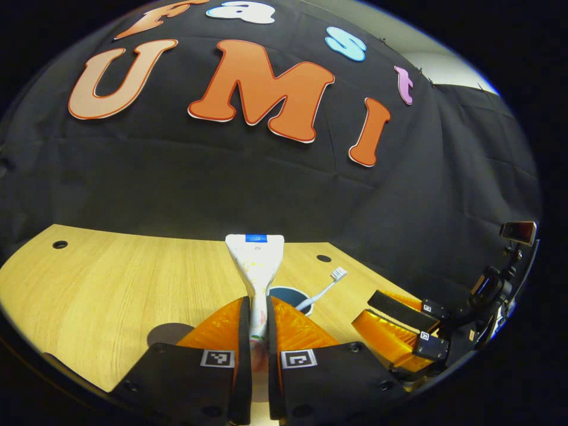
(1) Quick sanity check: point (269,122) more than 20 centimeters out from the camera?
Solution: Yes
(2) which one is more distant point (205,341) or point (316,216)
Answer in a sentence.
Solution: Measured from the camera, the farther of point (205,341) and point (316,216) is point (316,216).
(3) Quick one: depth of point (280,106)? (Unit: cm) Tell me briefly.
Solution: Looking through the camera, point (280,106) is about 45.3 centimeters away.
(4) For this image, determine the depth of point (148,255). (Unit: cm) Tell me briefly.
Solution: The camera is separated from point (148,255) by 41.8 centimeters.
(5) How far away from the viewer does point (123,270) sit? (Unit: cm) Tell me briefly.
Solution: By my estimate, point (123,270) is 32.0 centimeters from the camera.
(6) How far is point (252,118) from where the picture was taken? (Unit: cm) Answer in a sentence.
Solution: From where the picture was taken, point (252,118) is about 43.4 centimeters away.
